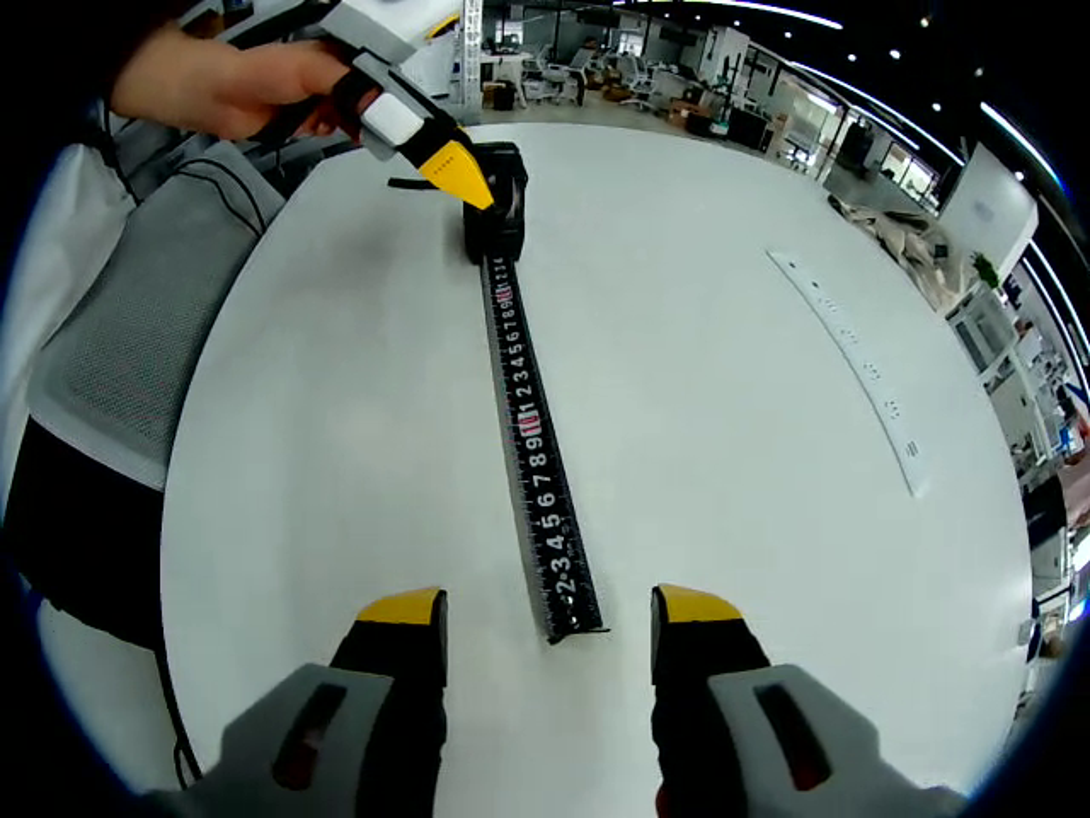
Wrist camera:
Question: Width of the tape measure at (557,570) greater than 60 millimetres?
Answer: No

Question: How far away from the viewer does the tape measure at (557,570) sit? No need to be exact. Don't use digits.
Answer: One hundred forty-three millimetres

